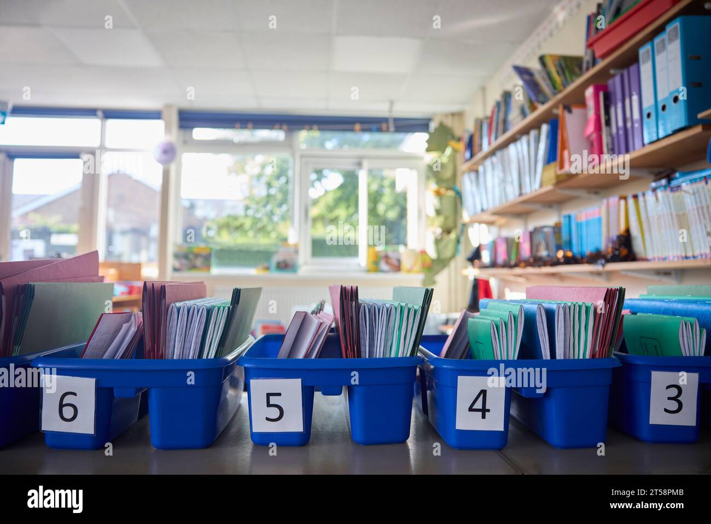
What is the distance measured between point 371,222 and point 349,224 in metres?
0.23

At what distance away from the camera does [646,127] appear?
1.71m

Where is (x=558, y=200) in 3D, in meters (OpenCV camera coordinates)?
(1.28, -0.39, 2.77)

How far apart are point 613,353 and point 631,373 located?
0.13ft

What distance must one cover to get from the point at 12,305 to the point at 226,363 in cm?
40

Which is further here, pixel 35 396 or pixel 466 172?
pixel 466 172

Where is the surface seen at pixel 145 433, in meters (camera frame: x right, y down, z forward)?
(-0.37, 0.30, 0.78)

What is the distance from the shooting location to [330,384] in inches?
27.8

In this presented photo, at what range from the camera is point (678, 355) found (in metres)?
0.75

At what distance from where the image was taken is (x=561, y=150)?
7.27 feet

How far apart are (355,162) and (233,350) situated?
4.11m

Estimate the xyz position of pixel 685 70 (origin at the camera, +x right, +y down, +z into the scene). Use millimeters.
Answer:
(1111, -645, 1479)

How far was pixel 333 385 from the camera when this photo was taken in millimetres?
708

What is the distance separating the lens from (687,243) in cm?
159

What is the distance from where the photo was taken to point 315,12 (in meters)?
2.84

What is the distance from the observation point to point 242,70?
12.0 feet

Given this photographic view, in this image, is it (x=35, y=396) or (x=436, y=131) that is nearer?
(x=35, y=396)

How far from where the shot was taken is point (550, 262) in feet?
7.94

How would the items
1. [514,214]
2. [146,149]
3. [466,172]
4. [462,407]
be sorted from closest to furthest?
[462,407]
[514,214]
[466,172]
[146,149]

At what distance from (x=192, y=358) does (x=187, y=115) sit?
444 centimetres

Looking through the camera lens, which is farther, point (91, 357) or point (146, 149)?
point (146, 149)

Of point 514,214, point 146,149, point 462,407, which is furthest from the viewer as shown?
point 146,149

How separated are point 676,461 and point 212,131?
483 centimetres
